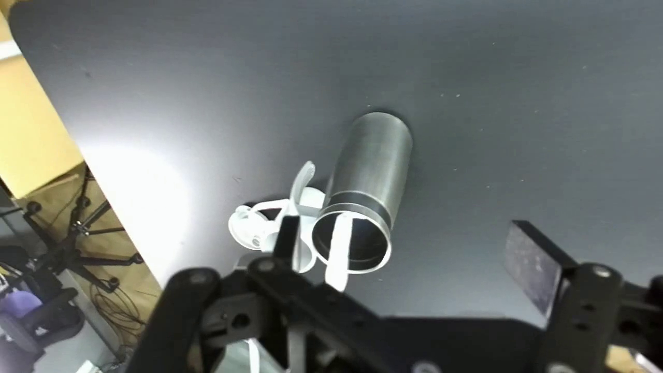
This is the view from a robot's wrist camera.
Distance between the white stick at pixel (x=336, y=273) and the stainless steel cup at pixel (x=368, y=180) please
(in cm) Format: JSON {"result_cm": 12.4}
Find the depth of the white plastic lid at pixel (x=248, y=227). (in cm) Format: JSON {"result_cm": 72.6}
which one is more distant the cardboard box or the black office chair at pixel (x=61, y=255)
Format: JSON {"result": "black office chair"}
